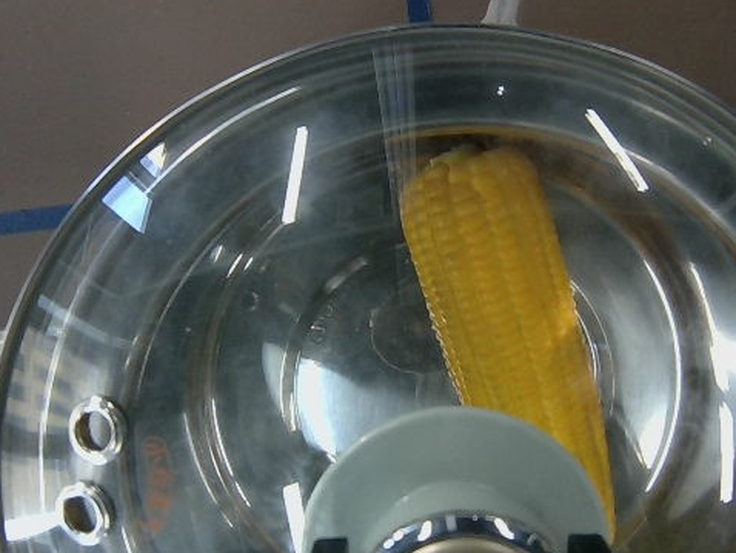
between the surface at x=541, y=62 and the surface at x=79, y=100 which is further from camera

the surface at x=79, y=100

Please report the distance between the lens and the lid seen at x=217, y=328.

Somewhere near 0.259 meters.

quick q: the surface at x=99, y=225 under 0.36 meters from the cam? Yes or no?

yes

Determine the distance from the corn seen at x=501, y=296 to the surface at x=237, y=188.

roughly 0.088 meters

